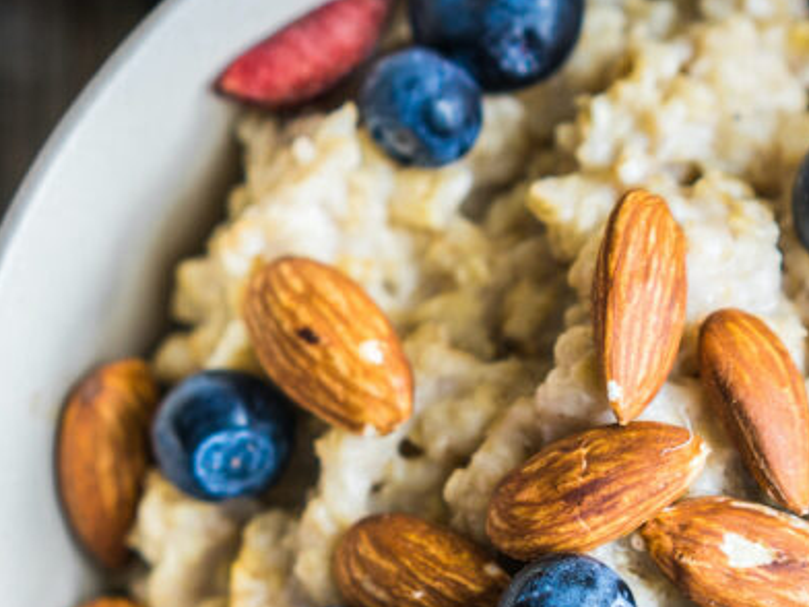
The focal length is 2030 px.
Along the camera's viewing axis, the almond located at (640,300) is 19 centimetres out.
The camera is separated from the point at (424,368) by 21 centimetres.
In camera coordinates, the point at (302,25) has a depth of 21 centimetres.
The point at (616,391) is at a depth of 19 centimetres.
